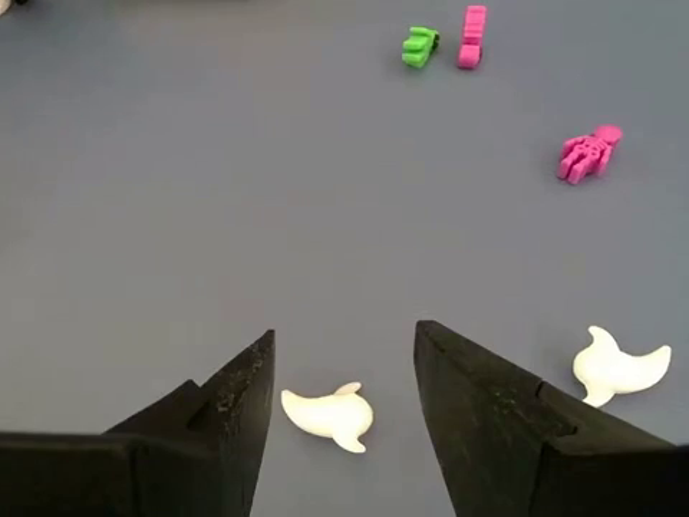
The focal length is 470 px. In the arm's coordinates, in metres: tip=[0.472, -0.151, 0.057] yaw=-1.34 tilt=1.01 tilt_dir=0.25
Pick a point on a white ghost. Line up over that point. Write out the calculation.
White ghost: pixel (329, 417)
Where the gripper would land: (327, 417)
Gap right in the image ≈ 0.001 m
Gap up in the image ≈ 0.000 m
Image right, in the arm's axes = (cos(yaw), sin(yaw)) = (cos(-1.34), sin(-1.34)) = (0.229, -0.973)
Image up, in the arm's axes = (-sin(yaw), cos(yaw)) = (0.973, 0.229)
Move = gap right · image right + gap up · image up = 0.001 · (0.229, -0.973) + 0.000 · (0.973, 0.229) = (0.000, -0.001) m
Goal = tip + move = (0.472, -0.151) + (0.000, -0.001) = (0.472, -0.152) m
Length of the move = √(0.000² + (-0.001)²) = 0.001 m
Lined up already (within 0.02 m)? 0.001 < 0.02, so yes
